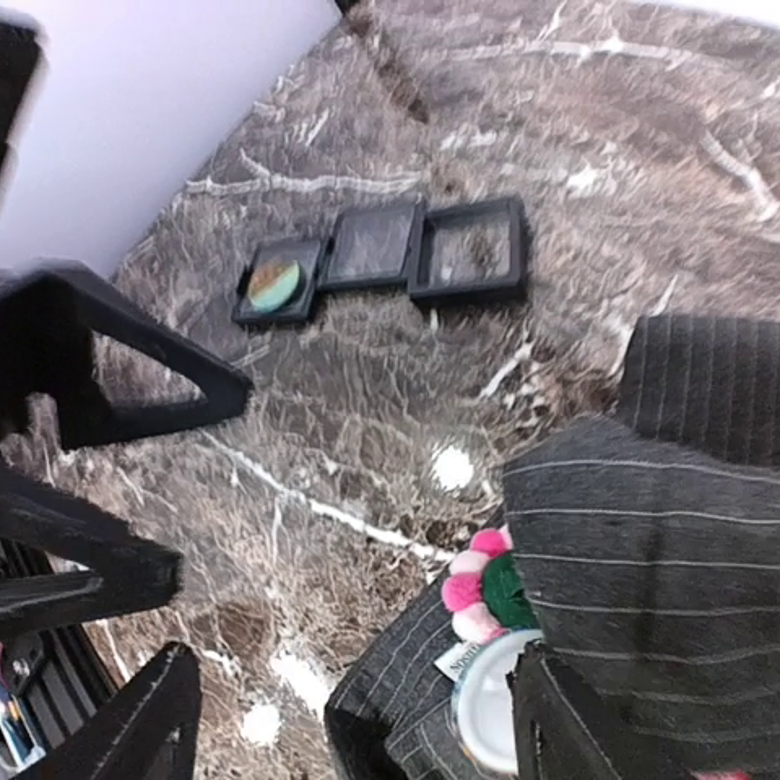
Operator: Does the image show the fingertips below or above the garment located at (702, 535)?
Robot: below
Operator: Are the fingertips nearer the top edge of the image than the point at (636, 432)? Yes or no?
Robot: no
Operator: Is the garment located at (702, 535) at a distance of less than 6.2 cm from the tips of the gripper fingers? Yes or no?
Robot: no
